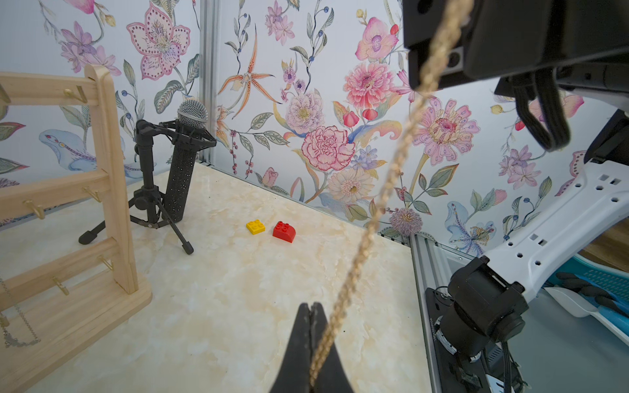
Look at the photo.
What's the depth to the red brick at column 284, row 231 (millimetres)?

I'd estimate 499 mm.

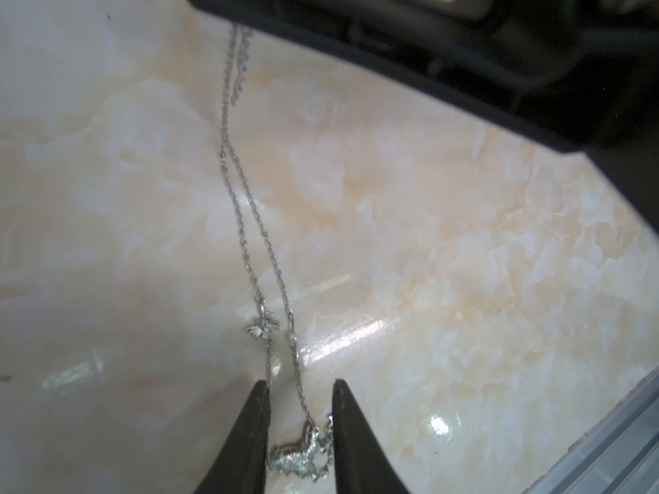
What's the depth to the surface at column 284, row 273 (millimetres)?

I'd estimate 109 mm.

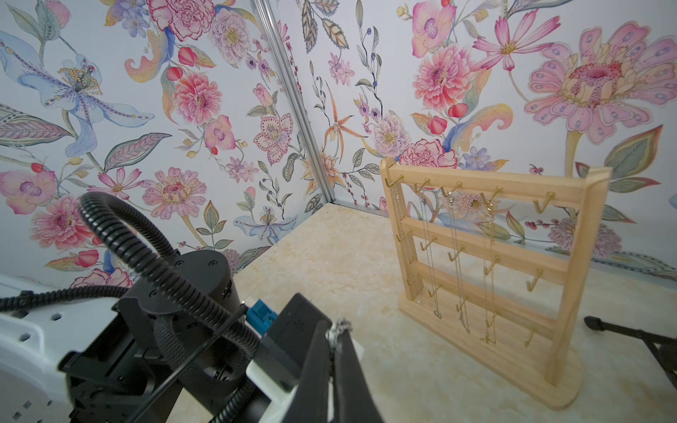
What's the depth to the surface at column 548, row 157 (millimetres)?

I'd estimate 411 mm.

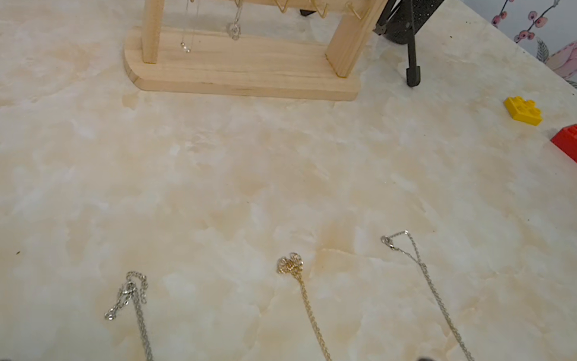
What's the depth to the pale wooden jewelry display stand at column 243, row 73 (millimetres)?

I'd estimate 387 mm.

